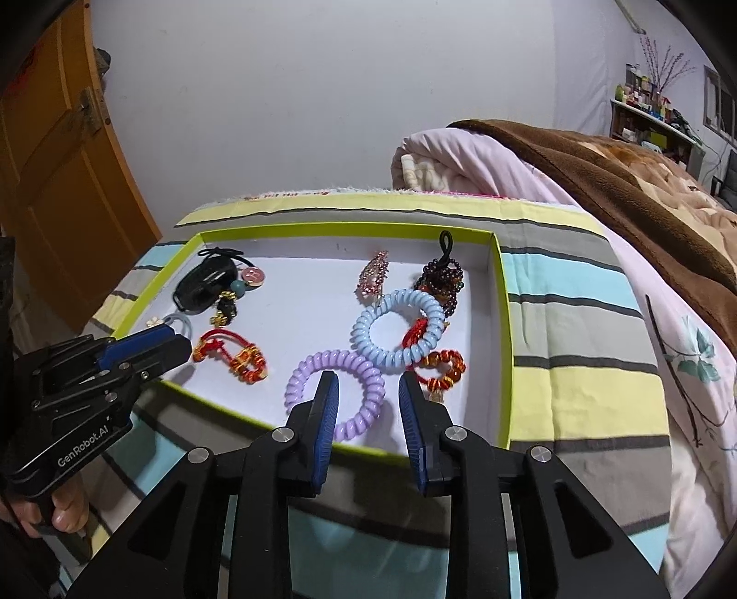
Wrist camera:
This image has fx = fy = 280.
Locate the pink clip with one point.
373,274
